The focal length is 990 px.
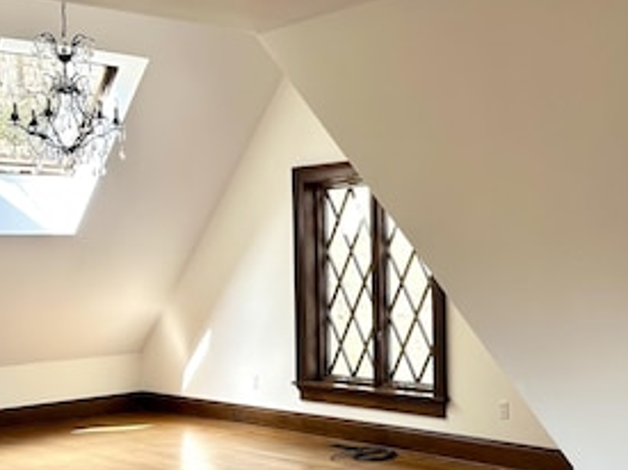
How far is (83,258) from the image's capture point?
7.42 metres

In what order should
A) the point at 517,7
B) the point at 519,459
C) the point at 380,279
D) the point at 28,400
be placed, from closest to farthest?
the point at 517,7
the point at 519,459
the point at 380,279
the point at 28,400

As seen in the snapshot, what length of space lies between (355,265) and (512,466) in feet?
6.12

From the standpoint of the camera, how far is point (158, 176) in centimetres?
713

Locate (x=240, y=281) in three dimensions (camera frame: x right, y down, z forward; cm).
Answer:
(-53, 36, 764)

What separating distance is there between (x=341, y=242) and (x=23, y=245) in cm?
212

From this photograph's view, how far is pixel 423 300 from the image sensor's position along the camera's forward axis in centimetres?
619

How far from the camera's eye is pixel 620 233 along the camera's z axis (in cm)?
316

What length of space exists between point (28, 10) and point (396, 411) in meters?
3.19

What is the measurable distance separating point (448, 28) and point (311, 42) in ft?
2.51

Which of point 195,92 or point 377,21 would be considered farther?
point 195,92

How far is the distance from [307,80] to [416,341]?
2.55m

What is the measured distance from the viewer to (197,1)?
3.92m

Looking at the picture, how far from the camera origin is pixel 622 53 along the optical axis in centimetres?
311

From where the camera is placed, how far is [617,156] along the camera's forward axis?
3.15 meters

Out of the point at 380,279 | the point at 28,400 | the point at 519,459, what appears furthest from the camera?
the point at 28,400

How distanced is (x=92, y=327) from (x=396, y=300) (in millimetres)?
2871

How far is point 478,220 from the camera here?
363 centimetres

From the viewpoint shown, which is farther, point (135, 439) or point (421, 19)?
point (135, 439)

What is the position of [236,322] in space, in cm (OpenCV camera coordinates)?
(-57, 67, 770)

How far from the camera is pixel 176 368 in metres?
8.36

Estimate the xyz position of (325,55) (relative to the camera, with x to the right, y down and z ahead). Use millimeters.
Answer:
(55, -732, 4099)

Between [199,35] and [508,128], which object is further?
[199,35]
